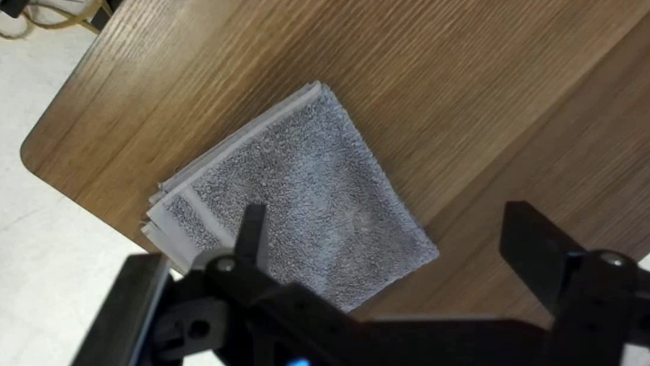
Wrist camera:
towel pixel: (x=313, y=194)
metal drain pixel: Not found
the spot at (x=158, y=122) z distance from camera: 13 inches
